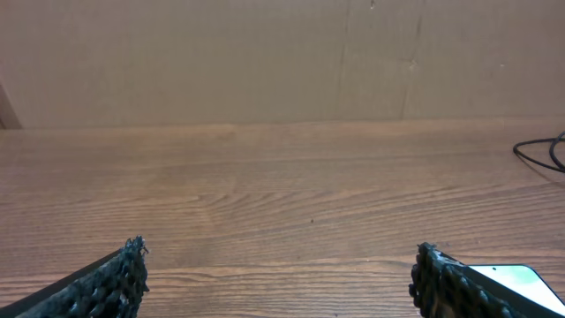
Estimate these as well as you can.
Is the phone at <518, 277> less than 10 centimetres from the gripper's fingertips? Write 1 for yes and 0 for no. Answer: 0
